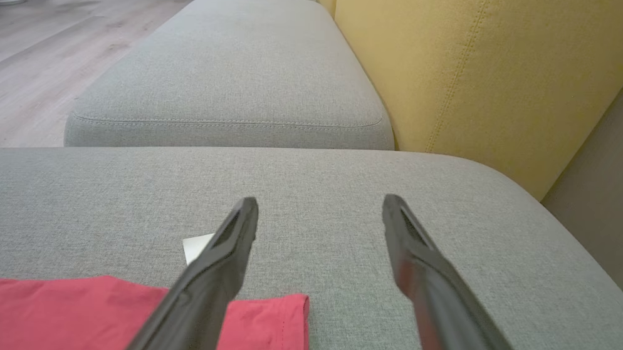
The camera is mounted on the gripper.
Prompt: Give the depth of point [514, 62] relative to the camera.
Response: 413 mm.

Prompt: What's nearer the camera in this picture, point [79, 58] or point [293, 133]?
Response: Point [293, 133].

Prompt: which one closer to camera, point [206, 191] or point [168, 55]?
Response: Point [206, 191].

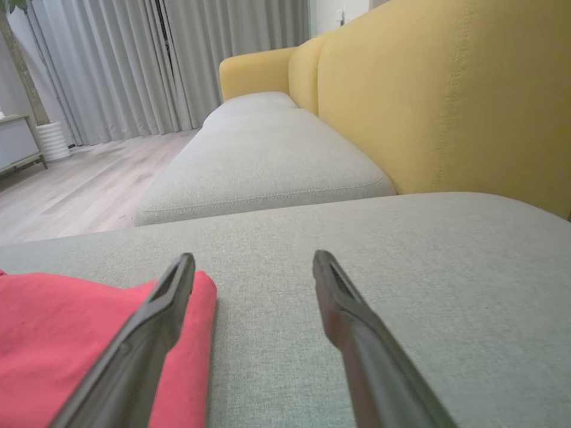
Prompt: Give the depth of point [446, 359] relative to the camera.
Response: 189 mm.

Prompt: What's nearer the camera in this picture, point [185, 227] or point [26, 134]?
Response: Point [185, 227].

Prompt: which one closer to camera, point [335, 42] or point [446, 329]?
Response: Point [446, 329].

